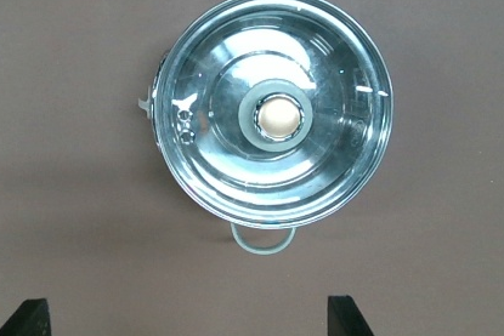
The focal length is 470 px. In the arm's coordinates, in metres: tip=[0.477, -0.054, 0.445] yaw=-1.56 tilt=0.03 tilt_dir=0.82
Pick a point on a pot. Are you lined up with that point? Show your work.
Pot: pixel (273, 123)
Going straight down, the gripper lands at: (214, 153)
Offset right in the image ≈ 0.057 m
Offset up in the image ≈ 0.042 m
Image right, in the arm's axes = (cos(yaw), sin(yaw)) = (cos(-1.56), sin(-1.56)) = (0.011, -1.000)
Image up, in the arm's axes = (-sin(yaw), cos(yaw)) = (1.000, 0.011)
Move = offset right * image right + offset up * image up = 0.057 * (0.011, -1.000) + 0.042 * (1.000, 0.011) = (0.043, -0.057) m
New position = tip + move = (0.477, -0.054) + (0.043, -0.057) = (0.520, -0.111) m
Length of the move = sqrt(0.043^2 + (-0.057)^2) = 0.071 m
Lined up (within 0.02 m)? 0.071 >= 0.02, so no
